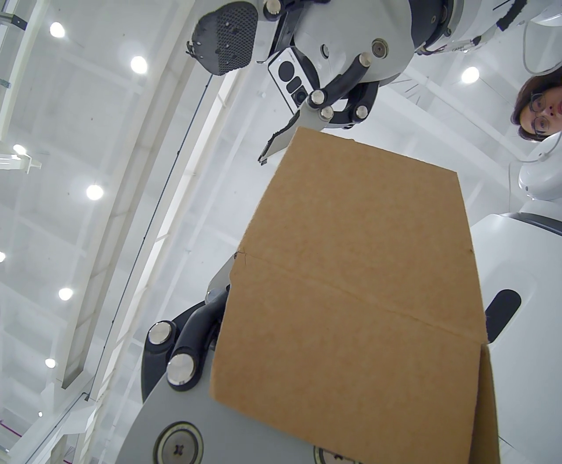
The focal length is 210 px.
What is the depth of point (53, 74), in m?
2.685
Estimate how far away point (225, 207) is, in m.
3.108
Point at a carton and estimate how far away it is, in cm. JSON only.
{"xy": [360, 273], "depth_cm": 6.3}
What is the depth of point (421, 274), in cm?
6.3
